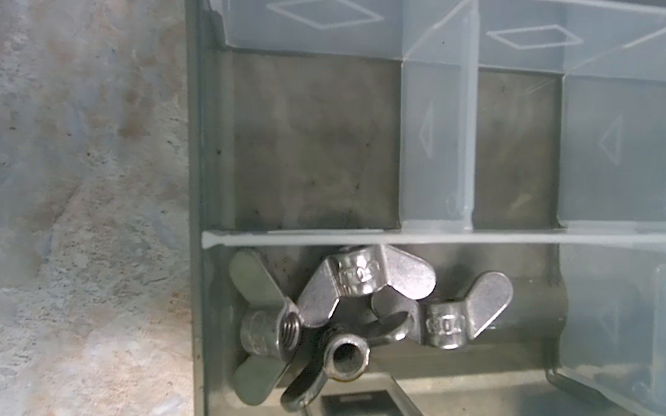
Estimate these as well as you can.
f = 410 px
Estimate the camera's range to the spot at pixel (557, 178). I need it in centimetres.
Somewhere near 18.5 centimeters.

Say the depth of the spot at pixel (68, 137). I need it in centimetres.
Its depth is about 15.1 centimeters.

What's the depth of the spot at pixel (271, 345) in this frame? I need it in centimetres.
About 13.9 centimeters.

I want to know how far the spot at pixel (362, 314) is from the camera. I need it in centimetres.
The camera is 16.4 centimeters from the spot at pixel (362, 314).

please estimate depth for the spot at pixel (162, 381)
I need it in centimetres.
The camera is 15.4 centimeters from the spot at pixel (162, 381).

